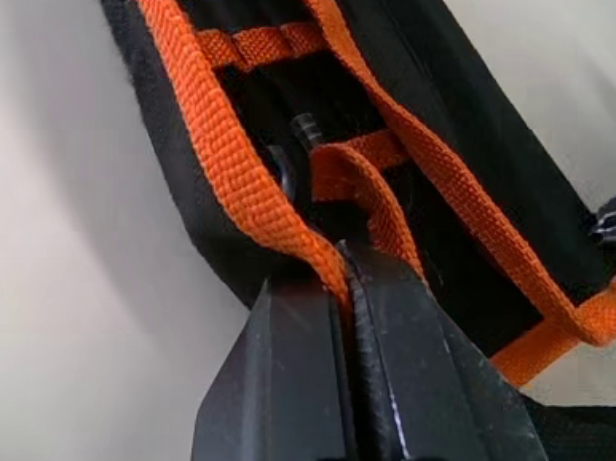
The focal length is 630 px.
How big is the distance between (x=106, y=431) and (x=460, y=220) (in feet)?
0.302

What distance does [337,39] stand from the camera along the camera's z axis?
15.1 cm

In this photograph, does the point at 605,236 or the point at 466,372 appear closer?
the point at 466,372

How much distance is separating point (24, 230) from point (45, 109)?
2.8 centimetres

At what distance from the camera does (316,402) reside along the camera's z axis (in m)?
0.063

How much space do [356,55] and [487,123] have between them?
0.126 feet

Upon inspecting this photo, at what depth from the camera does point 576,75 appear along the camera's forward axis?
23.1cm

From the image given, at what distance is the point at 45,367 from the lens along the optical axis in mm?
102

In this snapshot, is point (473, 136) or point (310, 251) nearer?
point (310, 251)

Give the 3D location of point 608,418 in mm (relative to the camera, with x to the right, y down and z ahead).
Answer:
(64, 40, 139)

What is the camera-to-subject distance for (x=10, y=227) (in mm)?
110

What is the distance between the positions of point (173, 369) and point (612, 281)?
11.0 cm

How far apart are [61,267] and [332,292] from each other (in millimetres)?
56

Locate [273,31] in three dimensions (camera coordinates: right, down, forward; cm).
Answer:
(-0.8, -4.9, 15.1)

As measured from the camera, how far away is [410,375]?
6.5 cm

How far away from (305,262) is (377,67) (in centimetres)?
8.4

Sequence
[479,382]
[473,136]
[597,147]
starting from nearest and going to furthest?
[479,382] → [473,136] → [597,147]

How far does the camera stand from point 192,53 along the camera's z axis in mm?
98

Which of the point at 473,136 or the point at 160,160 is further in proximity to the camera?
the point at 473,136

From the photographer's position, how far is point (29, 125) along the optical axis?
0.121 m

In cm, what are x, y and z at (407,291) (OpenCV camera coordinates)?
(1.2, 0.7, 7.8)

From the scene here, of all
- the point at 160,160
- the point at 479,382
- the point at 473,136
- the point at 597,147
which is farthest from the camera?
the point at 597,147

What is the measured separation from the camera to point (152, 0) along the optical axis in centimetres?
10.9
